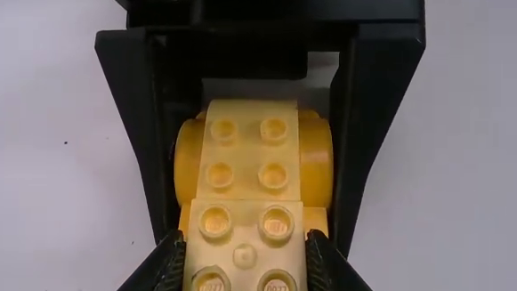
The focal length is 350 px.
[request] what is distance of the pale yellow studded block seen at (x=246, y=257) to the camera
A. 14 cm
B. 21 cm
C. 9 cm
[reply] C
